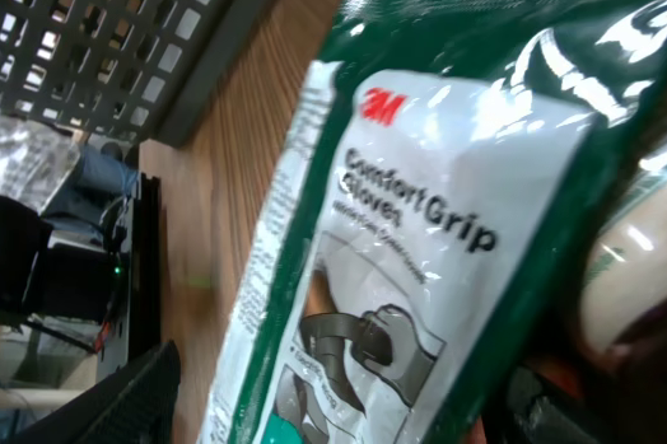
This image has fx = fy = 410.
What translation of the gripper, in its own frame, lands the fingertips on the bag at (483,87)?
It's 33mm right, 59mm up and 21mm forward in the gripper's frame.

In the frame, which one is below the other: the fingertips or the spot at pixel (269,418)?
The spot at pixel (269,418) appears below the fingertips in the frame.

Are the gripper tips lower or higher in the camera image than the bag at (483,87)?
In the camera image, the gripper tips appear lower than the bag at (483,87).

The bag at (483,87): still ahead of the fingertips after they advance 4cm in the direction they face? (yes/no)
no

